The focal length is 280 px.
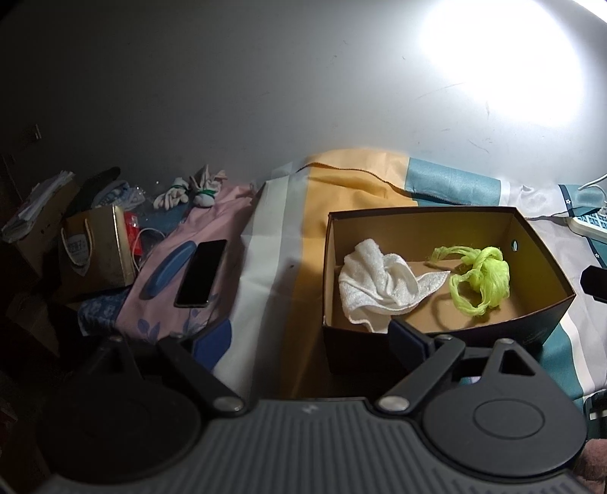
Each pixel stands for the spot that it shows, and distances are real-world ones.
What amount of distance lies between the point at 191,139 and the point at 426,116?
0.609m

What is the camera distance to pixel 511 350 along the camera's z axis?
2.98 inches

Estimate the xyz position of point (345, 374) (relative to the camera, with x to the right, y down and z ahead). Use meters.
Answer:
(0.042, 0.155, 0.336)

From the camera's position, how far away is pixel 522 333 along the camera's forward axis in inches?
9.97

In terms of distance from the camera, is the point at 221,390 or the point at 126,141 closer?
the point at 221,390

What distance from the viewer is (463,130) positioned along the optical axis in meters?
0.528

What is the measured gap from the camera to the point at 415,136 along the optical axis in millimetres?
570

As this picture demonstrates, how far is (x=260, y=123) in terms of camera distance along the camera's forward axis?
63.1 cm

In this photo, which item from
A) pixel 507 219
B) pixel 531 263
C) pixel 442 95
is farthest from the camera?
pixel 442 95

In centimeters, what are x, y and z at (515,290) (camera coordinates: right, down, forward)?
(33.7, 6.3, 38.0)

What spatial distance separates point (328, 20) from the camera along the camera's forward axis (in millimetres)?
441

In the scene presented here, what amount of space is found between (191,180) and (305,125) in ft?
1.253

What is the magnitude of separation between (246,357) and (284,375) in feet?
0.198

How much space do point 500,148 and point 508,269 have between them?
1.136 feet

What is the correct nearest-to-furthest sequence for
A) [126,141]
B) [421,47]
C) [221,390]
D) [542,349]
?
[221,390]
[542,349]
[421,47]
[126,141]

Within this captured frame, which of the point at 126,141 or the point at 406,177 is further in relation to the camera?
the point at 126,141

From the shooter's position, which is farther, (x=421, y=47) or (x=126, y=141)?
(x=126, y=141)

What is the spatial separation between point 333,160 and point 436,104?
0.875 feet

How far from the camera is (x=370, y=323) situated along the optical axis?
1.153 ft

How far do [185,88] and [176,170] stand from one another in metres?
0.260

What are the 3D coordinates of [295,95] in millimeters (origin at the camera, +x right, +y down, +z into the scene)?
(-40, -356, 571)

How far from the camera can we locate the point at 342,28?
1.469 feet

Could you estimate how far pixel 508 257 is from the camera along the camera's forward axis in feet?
1.355
